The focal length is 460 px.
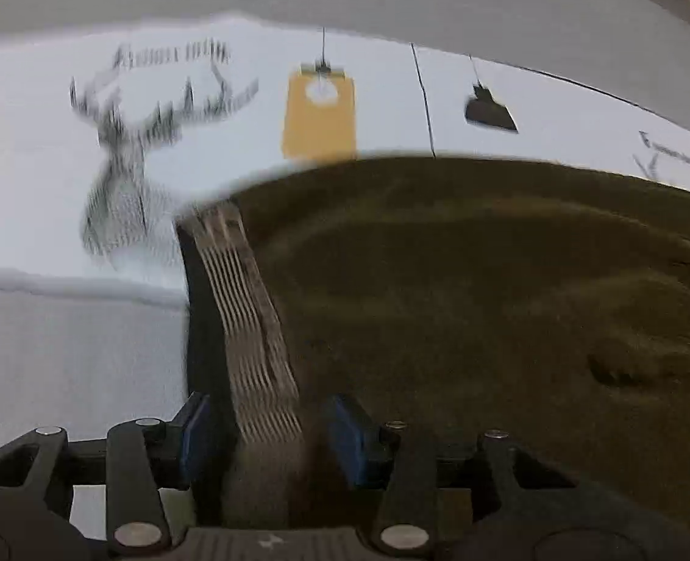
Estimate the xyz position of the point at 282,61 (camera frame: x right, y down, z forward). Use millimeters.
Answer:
(-54, -211, 400)

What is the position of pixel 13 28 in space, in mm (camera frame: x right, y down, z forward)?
(-402, -330, 395)

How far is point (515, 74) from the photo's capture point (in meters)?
0.457

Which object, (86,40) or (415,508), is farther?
(86,40)

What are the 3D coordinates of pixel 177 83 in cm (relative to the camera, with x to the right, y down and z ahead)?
(-14.8, -18.3, 36.9)

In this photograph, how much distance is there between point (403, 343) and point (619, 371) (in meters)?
0.170

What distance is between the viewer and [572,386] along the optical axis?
10.88 inches

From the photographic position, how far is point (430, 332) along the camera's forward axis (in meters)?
0.282

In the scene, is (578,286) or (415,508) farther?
(578,286)

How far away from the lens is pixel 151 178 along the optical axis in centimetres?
32.0

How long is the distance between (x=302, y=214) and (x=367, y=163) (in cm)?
7.1

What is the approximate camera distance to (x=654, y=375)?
0.299m

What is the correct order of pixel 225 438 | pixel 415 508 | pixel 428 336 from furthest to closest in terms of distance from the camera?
pixel 428 336
pixel 225 438
pixel 415 508

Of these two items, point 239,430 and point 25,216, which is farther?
point 25,216

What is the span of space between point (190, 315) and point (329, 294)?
87 mm

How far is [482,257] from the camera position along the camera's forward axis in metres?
0.313

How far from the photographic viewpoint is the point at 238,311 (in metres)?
0.259

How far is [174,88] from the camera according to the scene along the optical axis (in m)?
0.366

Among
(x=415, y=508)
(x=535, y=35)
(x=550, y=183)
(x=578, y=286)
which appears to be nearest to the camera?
(x=415, y=508)

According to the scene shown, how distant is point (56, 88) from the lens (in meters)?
0.353

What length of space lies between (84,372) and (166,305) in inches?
2.78

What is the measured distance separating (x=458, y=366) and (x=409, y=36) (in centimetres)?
36.8

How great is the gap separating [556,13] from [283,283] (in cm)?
63.4
